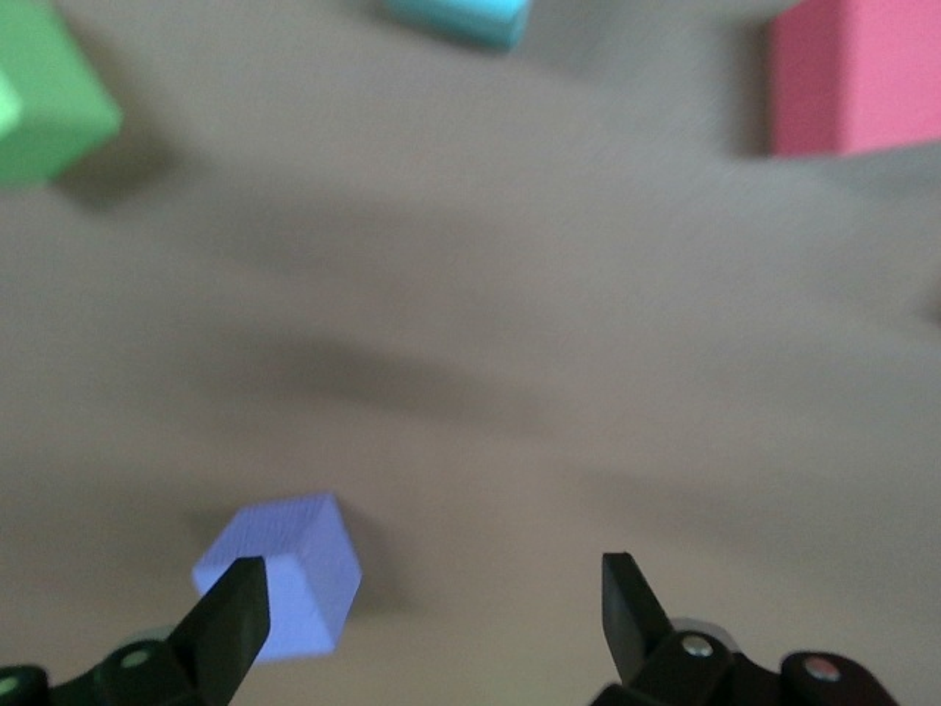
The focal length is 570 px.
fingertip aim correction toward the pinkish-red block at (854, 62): Right by 0.144 meters and up by 0.157 meters
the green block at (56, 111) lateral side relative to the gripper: Left
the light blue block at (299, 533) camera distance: 0.303 meters
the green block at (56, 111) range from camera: 0.244 meters
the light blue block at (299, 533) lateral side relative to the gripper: Left
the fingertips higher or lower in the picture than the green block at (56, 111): Lower
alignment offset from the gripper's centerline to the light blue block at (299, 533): Left by 0.081 meters and down by 0.051 meters
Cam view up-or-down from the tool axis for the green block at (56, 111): Up
